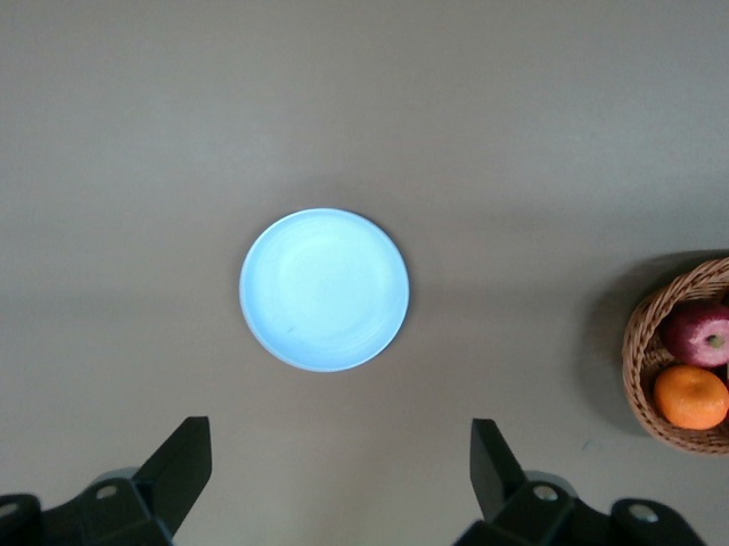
Which way must the camera pan, right or left, for the apple at [702, 334] to arrive at the middle of the frame?

right

Pulling the apple at [702, 334] toward the side edge of the photo it's farthest from: left or right?

left

